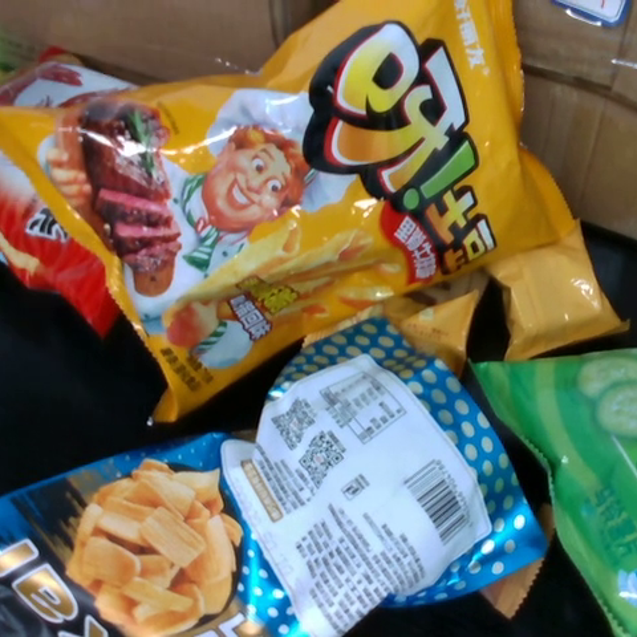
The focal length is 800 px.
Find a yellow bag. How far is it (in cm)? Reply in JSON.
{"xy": [262, 206], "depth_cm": 34.8}
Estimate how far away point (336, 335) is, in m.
0.392
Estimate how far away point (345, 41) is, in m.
0.356
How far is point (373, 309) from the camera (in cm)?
41.5
